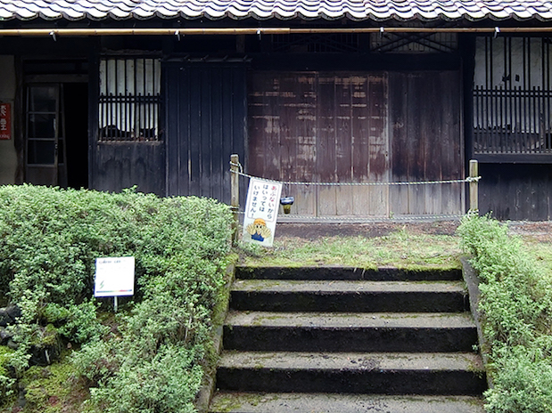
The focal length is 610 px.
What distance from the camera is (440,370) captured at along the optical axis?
168 inches

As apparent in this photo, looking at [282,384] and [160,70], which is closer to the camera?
[282,384]

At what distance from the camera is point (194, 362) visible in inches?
169

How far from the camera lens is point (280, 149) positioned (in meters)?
8.04

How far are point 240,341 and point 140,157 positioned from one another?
13.6ft

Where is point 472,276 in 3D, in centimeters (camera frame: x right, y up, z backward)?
(159, -56, -488)

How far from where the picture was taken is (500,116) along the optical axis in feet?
25.2

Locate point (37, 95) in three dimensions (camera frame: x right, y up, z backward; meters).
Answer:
(-3.76, 1.80, -9.94)

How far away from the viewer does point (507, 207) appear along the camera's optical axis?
7.91 m

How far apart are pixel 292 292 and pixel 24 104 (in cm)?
672

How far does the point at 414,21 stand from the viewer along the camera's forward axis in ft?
22.4

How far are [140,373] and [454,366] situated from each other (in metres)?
2.09

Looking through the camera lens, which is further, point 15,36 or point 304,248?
point 15,36

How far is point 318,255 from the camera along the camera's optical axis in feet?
18.4

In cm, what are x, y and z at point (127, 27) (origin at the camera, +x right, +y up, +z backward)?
(-186, 229, -770)

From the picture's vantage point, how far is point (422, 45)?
7731mm

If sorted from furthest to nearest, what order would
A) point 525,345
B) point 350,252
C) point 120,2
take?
point 120,2
point 350,252
point 525,345

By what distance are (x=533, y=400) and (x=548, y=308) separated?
977 millimetres

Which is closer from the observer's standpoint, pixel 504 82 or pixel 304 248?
pixel 304 248

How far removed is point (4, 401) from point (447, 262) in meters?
3.47

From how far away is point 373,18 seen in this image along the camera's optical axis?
21.6ft

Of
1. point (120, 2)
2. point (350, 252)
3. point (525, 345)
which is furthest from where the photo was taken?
point (120, 2)

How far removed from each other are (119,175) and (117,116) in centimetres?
79
